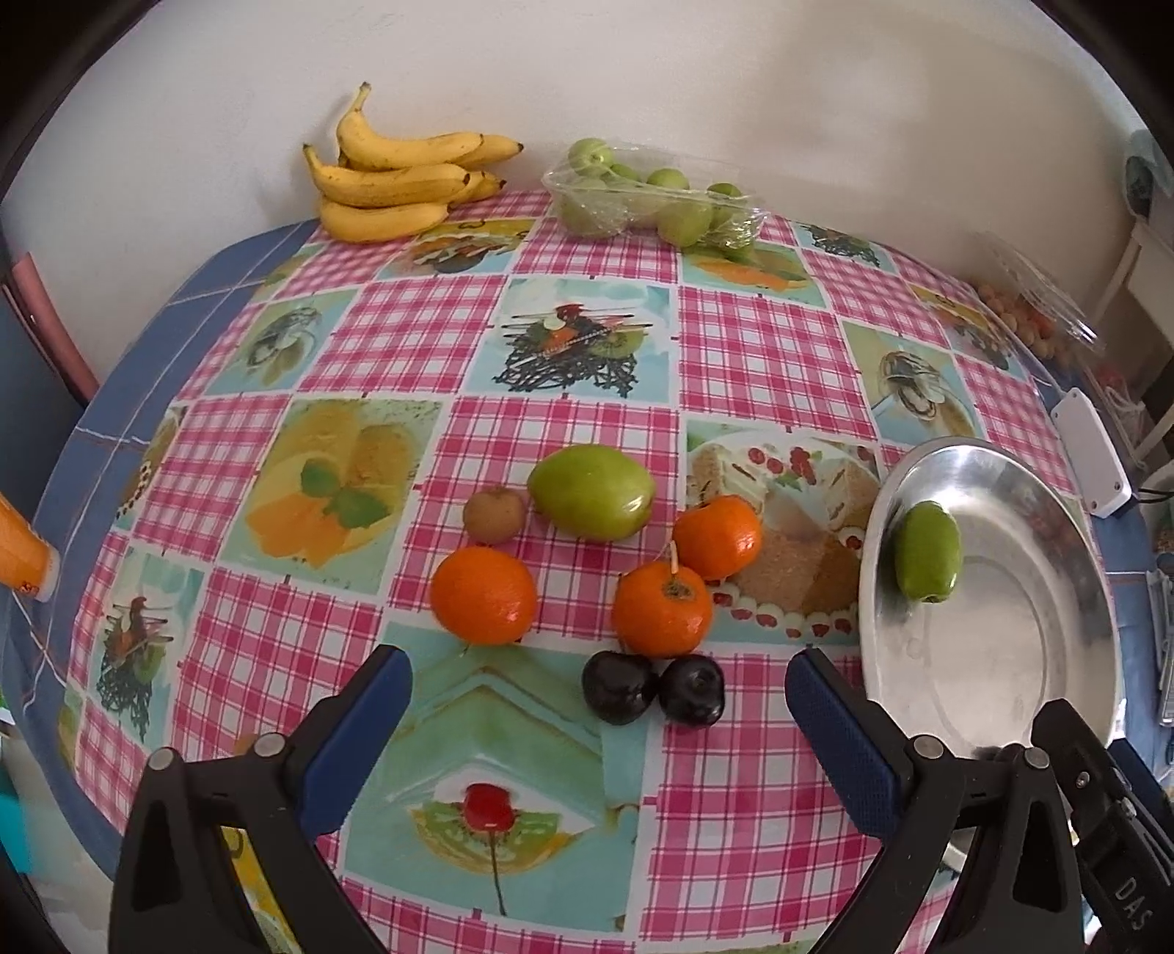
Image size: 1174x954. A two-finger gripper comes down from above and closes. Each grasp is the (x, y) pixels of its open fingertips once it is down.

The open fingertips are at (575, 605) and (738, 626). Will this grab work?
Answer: Yes

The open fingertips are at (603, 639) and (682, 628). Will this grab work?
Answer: No

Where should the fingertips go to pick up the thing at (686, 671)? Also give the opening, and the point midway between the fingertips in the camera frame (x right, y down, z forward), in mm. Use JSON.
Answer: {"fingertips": [[587, 590], [731, 630]], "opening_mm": 59, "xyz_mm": [25, 37, 172]}

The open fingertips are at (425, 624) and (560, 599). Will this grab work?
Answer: Yes

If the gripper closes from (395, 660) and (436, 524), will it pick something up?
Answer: No

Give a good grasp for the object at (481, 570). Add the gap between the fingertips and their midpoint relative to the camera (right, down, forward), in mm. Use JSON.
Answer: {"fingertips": [[431, 652], [552, 565]], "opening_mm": 60, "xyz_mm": [-40, 36, 171]}

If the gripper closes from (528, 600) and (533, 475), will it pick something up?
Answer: No

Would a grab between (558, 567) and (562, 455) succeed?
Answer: Yes

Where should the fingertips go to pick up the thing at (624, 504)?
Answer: [[570, 591], [580, 437]]

